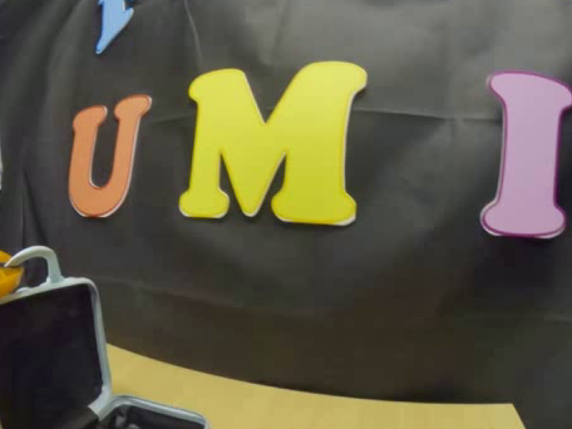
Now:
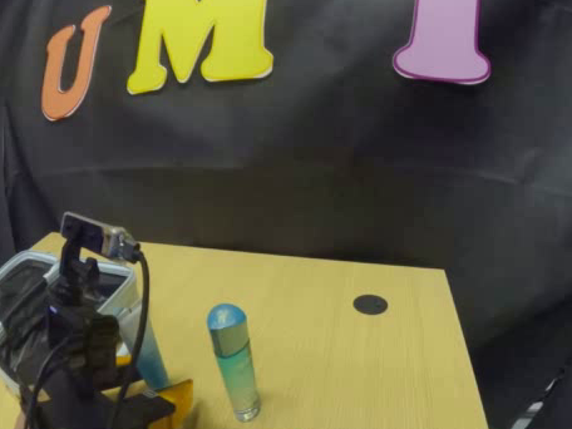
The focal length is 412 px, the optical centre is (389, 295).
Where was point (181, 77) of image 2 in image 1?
[247, 209]
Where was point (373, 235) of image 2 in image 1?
[447, 378]
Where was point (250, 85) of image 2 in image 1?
[329, 232]
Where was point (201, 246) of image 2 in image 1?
[269, 385]
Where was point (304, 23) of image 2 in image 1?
[387, 168]
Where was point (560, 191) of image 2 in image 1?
out of view
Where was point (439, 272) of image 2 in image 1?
[509, 406]
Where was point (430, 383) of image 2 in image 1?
out of view
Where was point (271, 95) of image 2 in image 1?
[353, 247]
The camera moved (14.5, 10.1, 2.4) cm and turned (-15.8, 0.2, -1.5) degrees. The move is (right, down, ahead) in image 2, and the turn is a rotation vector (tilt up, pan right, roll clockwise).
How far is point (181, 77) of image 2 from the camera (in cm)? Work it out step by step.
Match in image 1: (247, 209)
Lens distortion: too large to triangulate
Estimated depth ≈ 60.9 cm
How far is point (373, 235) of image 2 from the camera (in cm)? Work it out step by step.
Match in image 1: (447, 378)
Lens distortion: too large to triangulate
Estimated depth ≈ 80.7 cm
